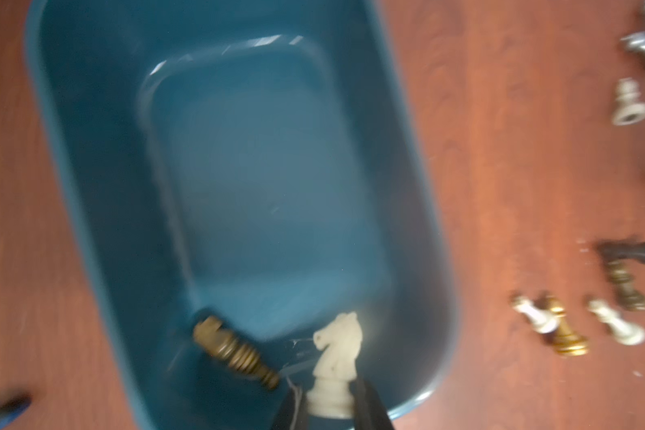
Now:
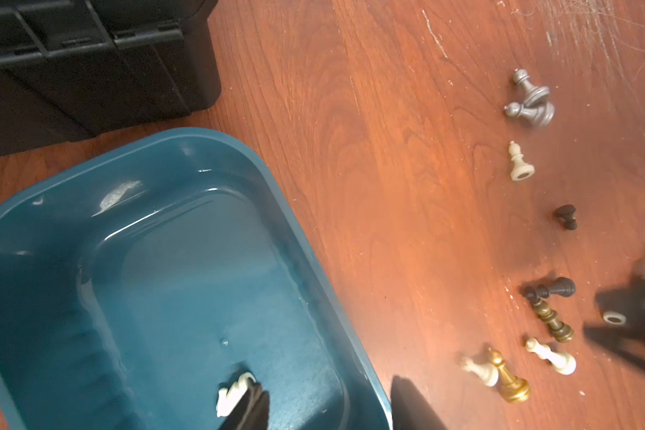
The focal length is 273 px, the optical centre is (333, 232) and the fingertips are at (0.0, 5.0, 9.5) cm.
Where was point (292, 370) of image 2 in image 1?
[338, 257]
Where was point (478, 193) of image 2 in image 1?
[570, 128]
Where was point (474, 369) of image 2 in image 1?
[528, 311]
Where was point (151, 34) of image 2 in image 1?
out of view
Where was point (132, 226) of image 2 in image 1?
[199, 59]
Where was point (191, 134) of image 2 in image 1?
out of view
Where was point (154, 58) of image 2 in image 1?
out of view
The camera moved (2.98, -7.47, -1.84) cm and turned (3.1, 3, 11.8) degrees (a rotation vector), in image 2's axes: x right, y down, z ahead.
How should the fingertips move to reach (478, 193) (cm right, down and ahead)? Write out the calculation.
Same point in image 1: (570, 128)
Lens distortion: small
Without the rotation = (570, 128) rotated by (-3.1, -3, -11.8) degrees = (518, 107)
Parallax in y = 107 - 193 = -86 px
Pixels from centre = 107 - 232 = -125 px
Depth = (focal length · move down - pixels from centre · move ahead) / parallax = (273 · (-7.47) - (-125) · (-1.84)) / (-86) = (-2039.31 - 230) / (-86) = -2269.31 / (-86) = 26.4 cm
Right of the camera ≈ 14.0 cm
Down from the camera ≈ -3.5 cm
From the fingertips = (right, down, depth) - fingertips = (14.0, -3.5, 26.4) - (0.0, 5.0, 9.5) = (14.0, -8.5, 16.9) cm
Between the fingers? no
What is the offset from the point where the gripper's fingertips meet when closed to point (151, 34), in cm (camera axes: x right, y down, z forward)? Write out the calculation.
Same point in image 1: out of view, so can't triangulate
Depth by eye ≈ 13.2 cm
Right of the camera ≈ -8.9 cm
Down from the camera ≈ -9.0 cm
From the fingertips = (right, down, depth) - fingertips = (-8.9, -9.0, 13.2) - (0.0, 5.0, 9.5) = (-8.9, -14.0, 3.7) cm
Between the fingers? no
